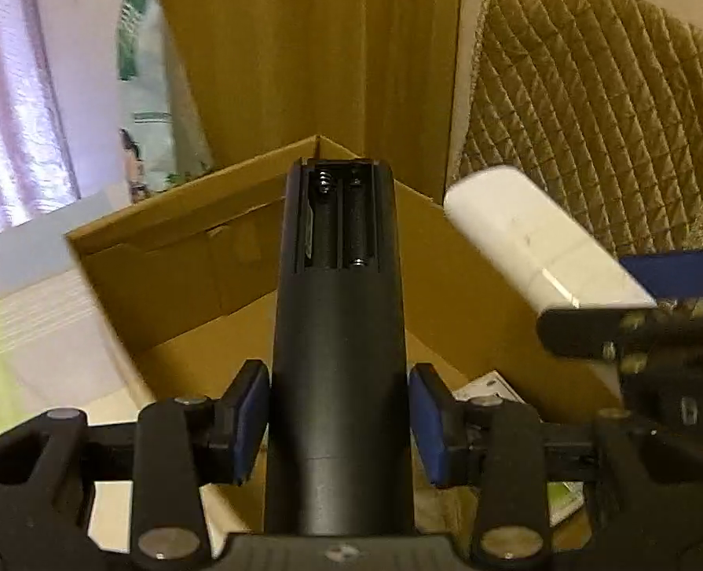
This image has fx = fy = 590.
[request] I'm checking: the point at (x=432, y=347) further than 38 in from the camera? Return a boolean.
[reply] False
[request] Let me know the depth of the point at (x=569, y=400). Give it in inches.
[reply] About 13.6 in
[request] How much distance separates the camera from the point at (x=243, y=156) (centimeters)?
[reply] About 74.2 cm
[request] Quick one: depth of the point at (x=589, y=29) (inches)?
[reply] About 25.4 in
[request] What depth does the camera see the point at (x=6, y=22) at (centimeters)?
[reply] About 106.7 cm
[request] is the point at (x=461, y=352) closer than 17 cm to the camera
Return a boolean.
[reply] False
